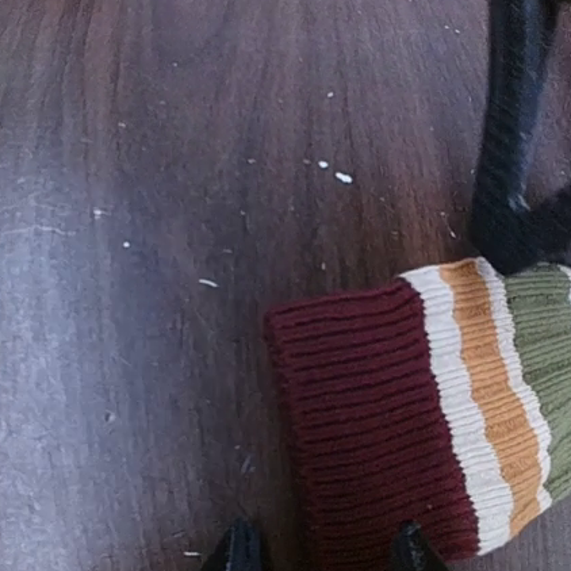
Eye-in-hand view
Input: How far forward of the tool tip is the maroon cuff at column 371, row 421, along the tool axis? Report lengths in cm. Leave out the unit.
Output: 2.4
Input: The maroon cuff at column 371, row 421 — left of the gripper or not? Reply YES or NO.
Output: NO.
